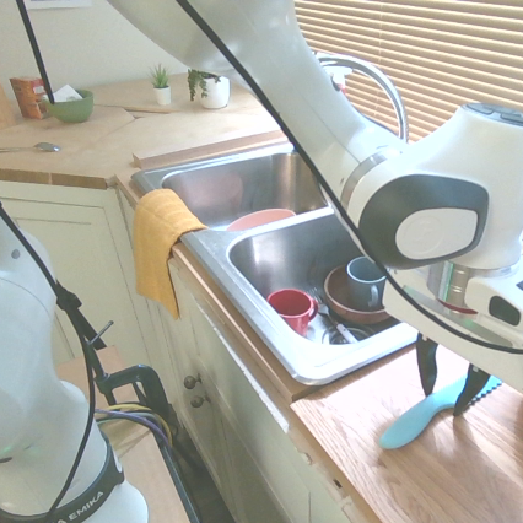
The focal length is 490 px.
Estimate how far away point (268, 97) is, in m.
0.413
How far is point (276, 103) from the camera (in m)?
0.418
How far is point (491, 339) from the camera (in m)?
0.486
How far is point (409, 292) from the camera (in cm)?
55.3
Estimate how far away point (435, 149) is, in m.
0.387
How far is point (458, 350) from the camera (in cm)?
52.3
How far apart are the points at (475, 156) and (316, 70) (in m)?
0.153
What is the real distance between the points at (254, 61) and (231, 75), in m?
0.022
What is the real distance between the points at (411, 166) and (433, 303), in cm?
19.1
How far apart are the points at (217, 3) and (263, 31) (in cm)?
4.1
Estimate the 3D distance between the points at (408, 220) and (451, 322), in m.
0.178
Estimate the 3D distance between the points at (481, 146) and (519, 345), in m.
0.189
